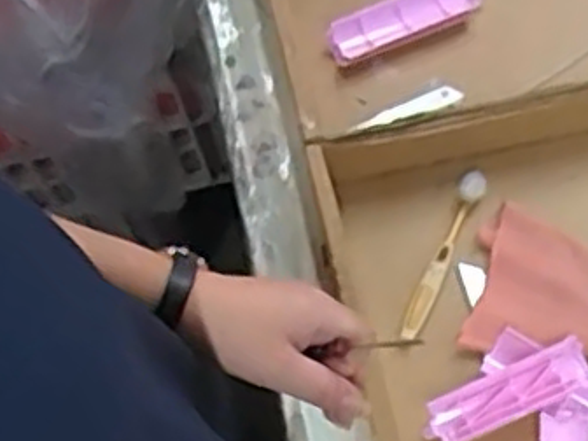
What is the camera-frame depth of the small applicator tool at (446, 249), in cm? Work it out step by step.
Opposite edges: (480, 170), (404, 340)
Physical span across the view ≈ 13.3 cm
Span in the image = √((480 - 404)² + (340 - 170)²) = 186 px
Focal length ≈ 1000 px
Depth = focal length × physical span / span in the image = 1000 × 13.3 / 186 = 71.5 cm
